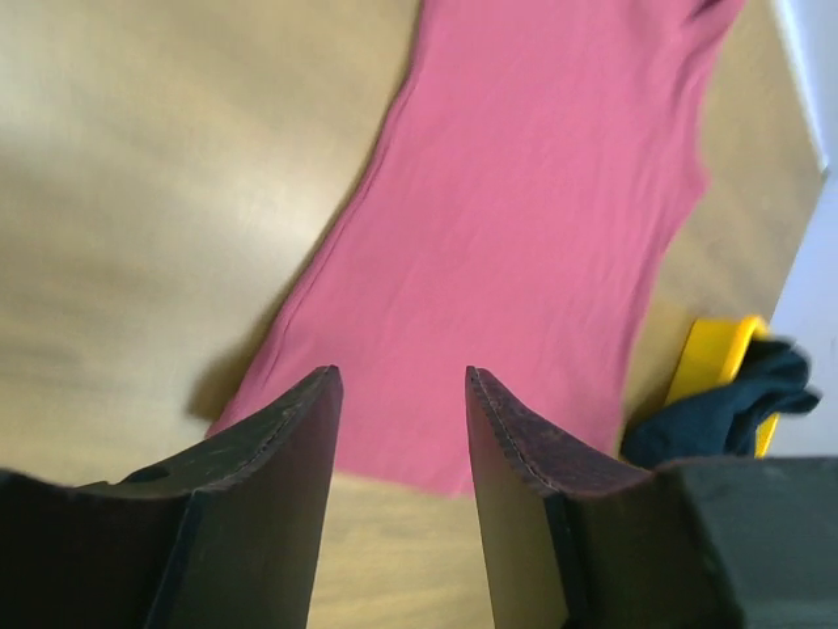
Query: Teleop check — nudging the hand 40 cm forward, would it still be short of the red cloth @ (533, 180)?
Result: no
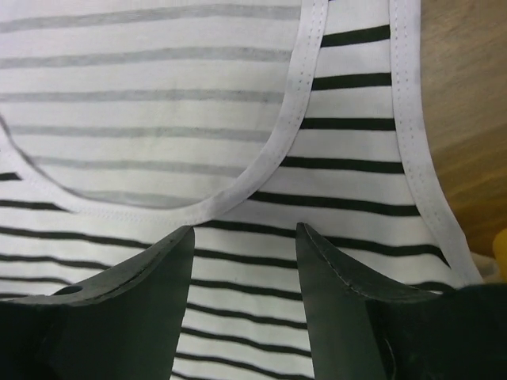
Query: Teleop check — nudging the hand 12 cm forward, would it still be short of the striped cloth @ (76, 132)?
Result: no
